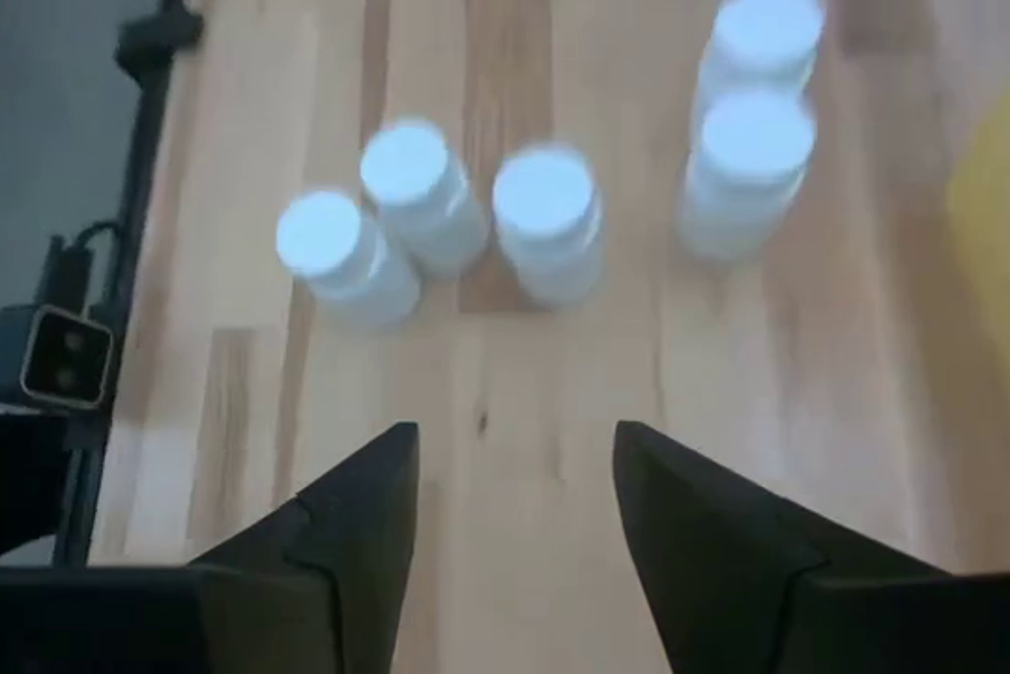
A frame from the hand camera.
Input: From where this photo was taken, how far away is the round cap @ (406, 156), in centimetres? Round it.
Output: 23 centimetres
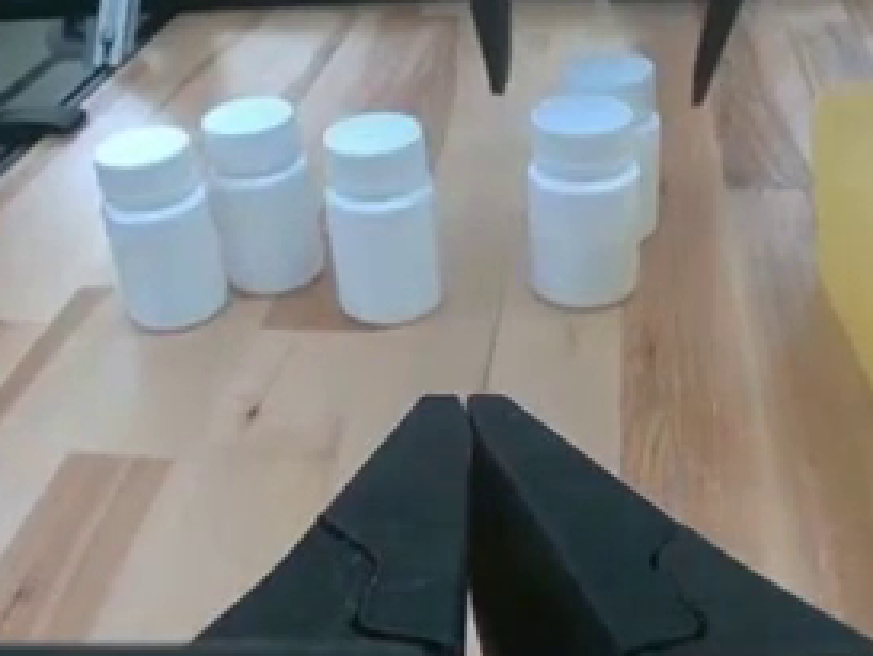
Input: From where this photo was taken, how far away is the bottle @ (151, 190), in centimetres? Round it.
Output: 37 centimetres
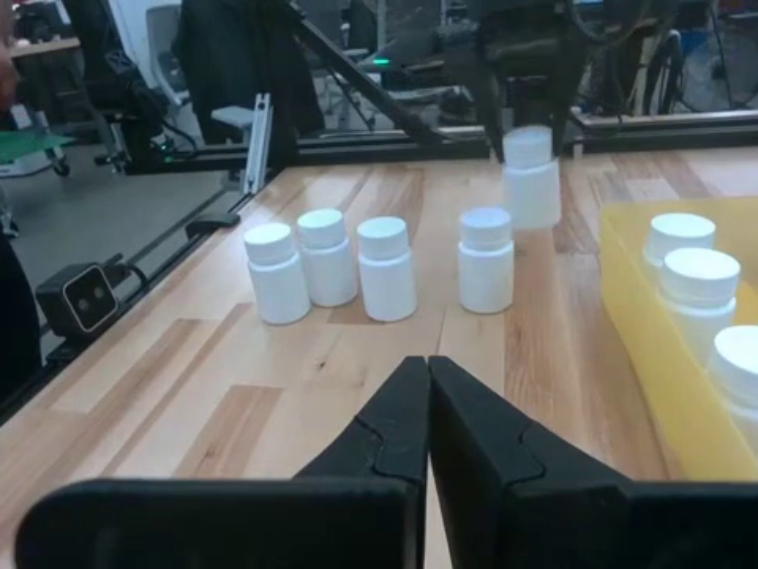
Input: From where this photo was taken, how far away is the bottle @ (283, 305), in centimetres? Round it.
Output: 39 centimetres
